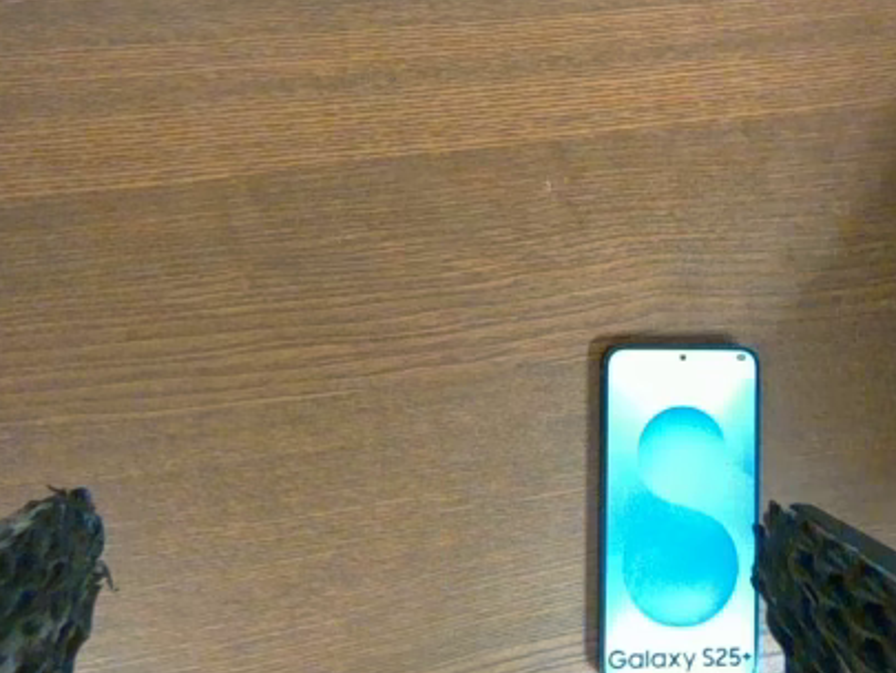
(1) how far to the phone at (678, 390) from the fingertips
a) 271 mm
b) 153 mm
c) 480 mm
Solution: a)
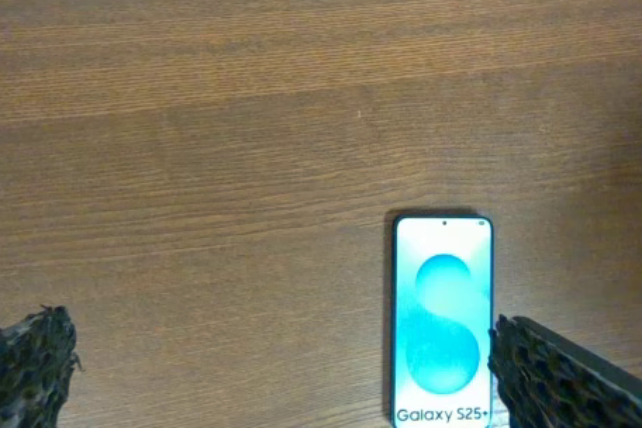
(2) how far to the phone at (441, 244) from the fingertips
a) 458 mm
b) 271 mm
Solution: b)
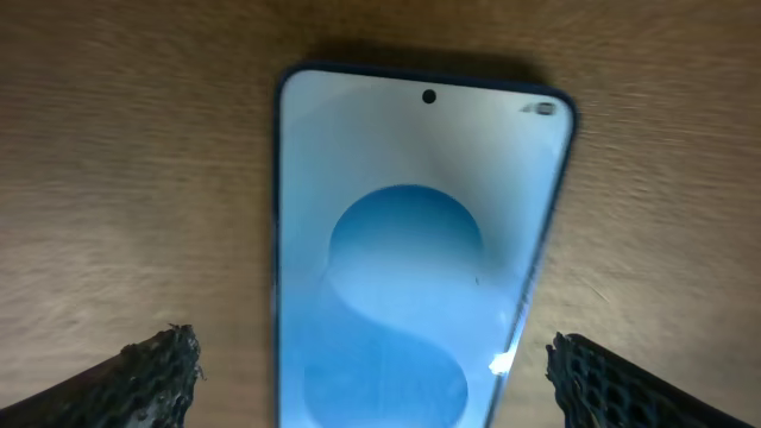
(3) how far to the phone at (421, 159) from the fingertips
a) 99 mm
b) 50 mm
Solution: b)
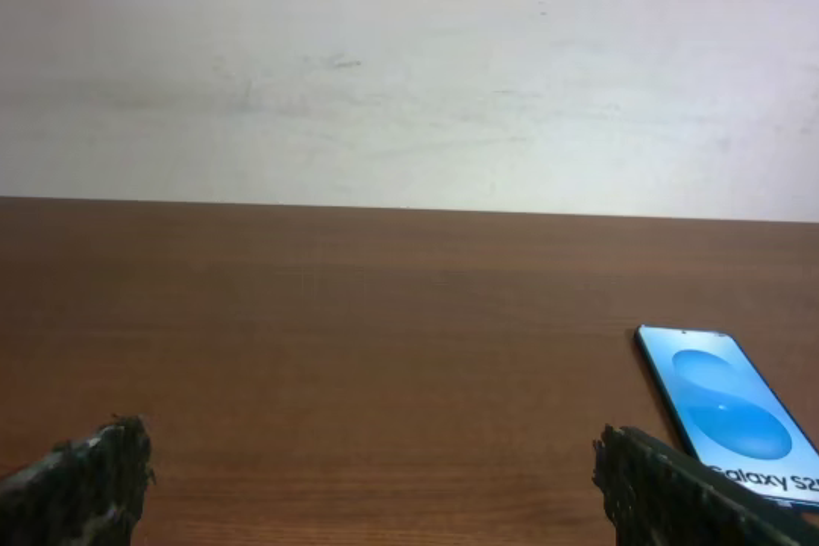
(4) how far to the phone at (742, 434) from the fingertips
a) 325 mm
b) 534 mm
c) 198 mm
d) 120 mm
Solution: a)
